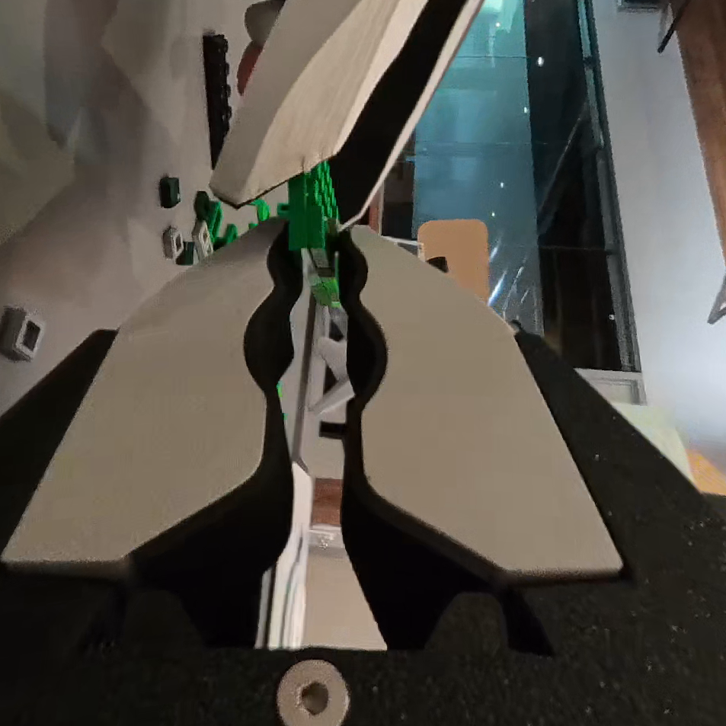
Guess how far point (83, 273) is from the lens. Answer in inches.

5.3in

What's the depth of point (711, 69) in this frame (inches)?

188.2in

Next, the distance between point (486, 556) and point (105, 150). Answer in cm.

12.4cm

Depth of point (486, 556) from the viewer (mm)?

69mm

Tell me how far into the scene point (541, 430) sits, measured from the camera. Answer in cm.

8.2cm

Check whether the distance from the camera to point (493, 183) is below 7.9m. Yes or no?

yes

